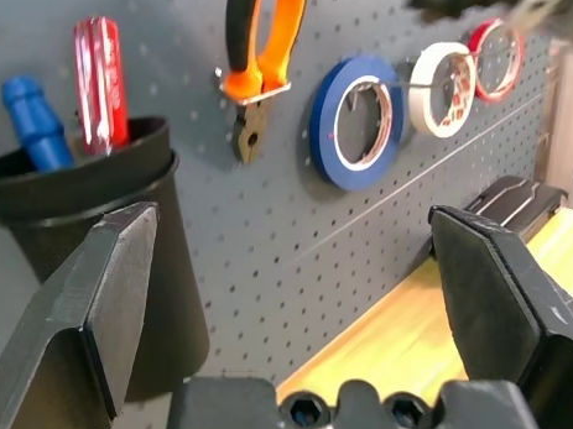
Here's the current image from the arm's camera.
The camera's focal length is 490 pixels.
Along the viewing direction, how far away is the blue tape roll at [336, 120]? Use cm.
Roughly 40.1 cm from the viewpoint.

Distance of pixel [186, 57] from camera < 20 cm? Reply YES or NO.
NO

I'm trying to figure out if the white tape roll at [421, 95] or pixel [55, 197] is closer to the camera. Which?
Pixel [55, 197] sits closer.

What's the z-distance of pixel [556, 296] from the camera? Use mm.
About 88 mm.

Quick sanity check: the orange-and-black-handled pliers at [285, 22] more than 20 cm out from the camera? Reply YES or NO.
YES

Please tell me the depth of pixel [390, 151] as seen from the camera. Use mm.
Roughly 466 mm.

